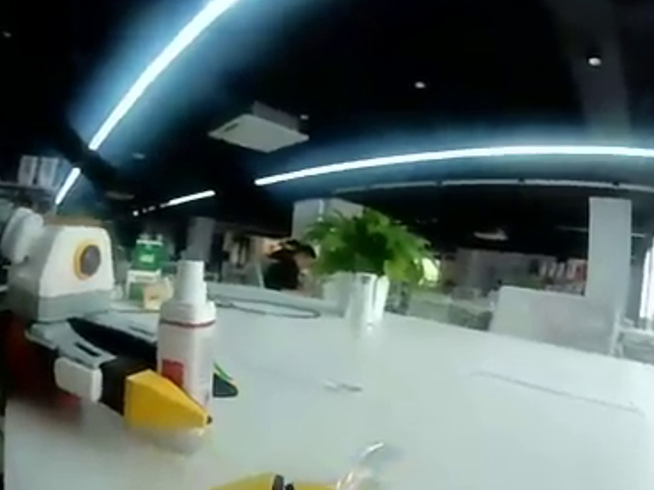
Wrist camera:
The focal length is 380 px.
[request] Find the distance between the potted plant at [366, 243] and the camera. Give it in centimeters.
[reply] 95.6
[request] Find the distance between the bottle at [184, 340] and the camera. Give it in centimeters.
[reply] 20.2
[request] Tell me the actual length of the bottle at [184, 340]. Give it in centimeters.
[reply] 7.5
